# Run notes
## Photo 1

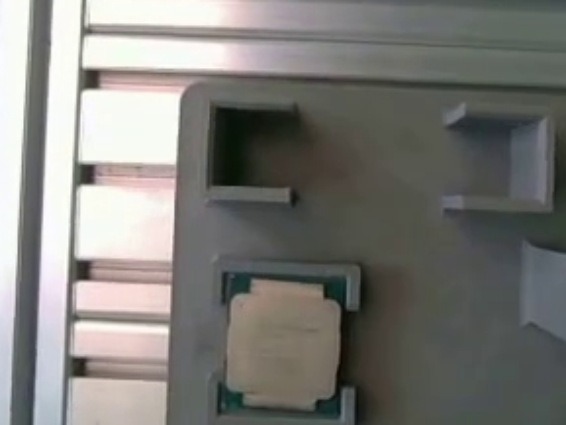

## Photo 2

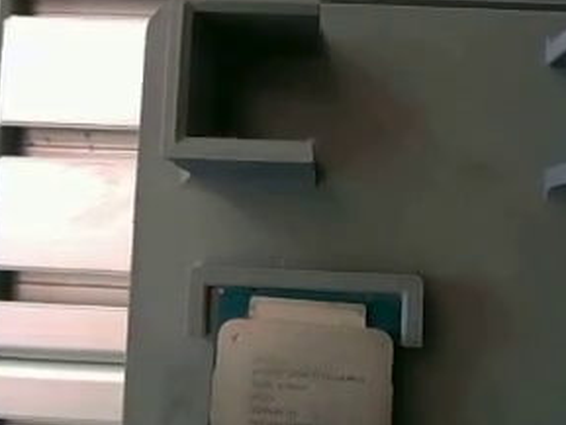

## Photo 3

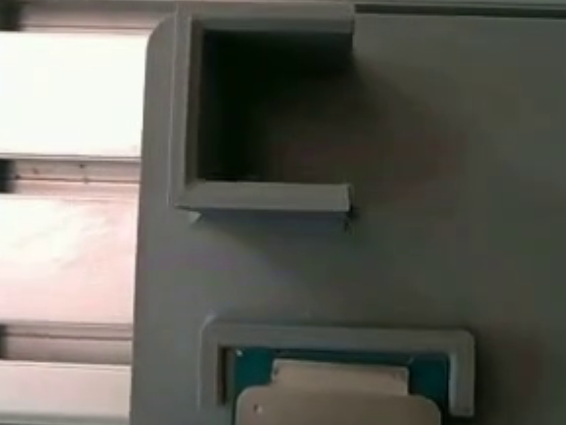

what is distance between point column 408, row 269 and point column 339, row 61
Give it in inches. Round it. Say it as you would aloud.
two inches
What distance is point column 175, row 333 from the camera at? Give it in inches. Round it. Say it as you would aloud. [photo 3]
seven inches
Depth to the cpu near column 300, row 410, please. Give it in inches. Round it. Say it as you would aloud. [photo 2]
seven inches
